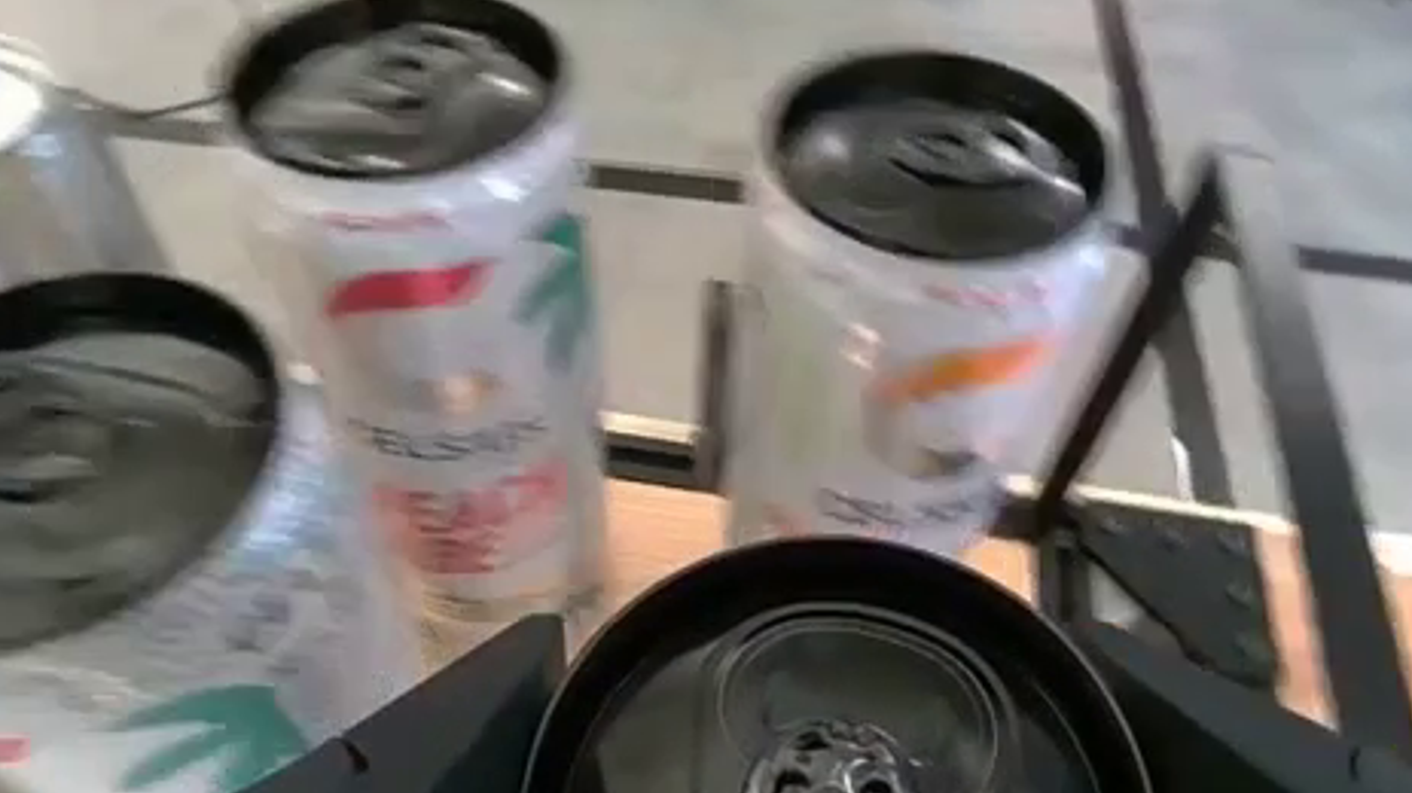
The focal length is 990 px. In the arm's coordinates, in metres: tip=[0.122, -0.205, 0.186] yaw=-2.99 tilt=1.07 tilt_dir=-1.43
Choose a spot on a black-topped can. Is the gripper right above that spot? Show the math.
Black-topped can: at (840, 779)
Going straight down, the gripper lands at: (823, 663)
Offset right in the picture ≈ -0.001 m
Offset up in the picture ≈ -0.020 m
Picture right, in the arm's axes = (cos(yaw), sin(yaw)) = (cos(-2.99), sin(-2.99)) = (-0.989, -0.151)
Picture up, in the arm's axes = (-sin(yaw), cos(yaw)) = (0.151, -0.989)
Move = offset right · picture right + offset up · picture up = -0.001 · (-0.989, -0.151) + (-0.020) · (0.151, -0.989) = (-0.002, 0.020) m
Target = tip + move = (0.122, -0.205) + (-0.002, 0.020) = (0.120, -0.185) m
Length of the move = √((-0.002)² + 0.020²) = 0.02010 m
Lined up (within 0.02 m)? 0.02010 ≥ 0.02, so no
